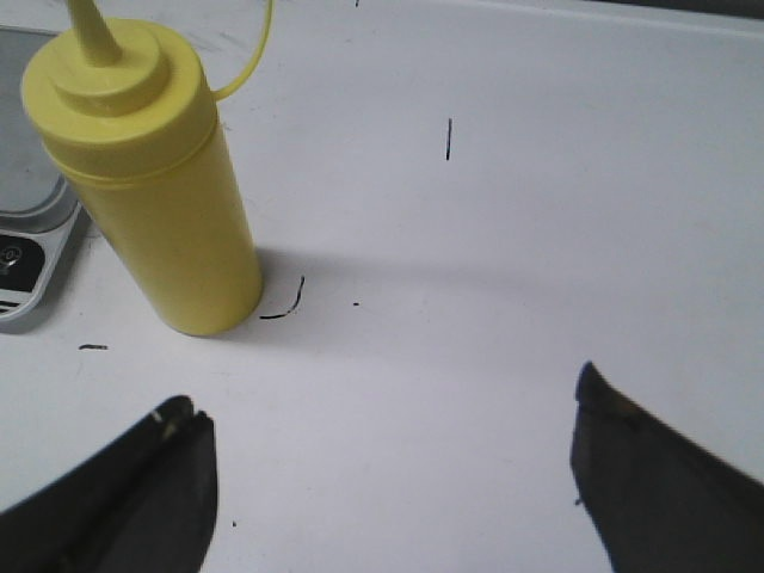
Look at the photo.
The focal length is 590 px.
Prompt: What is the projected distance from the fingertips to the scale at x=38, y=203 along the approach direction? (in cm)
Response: ~22.4 cm

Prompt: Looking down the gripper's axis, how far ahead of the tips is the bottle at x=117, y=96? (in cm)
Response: ~10.3 cm

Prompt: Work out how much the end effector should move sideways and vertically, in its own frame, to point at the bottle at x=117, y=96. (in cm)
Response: Left 8.9 cm, up 5.7 cm

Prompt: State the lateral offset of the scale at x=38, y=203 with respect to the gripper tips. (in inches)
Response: Left 7.7 in

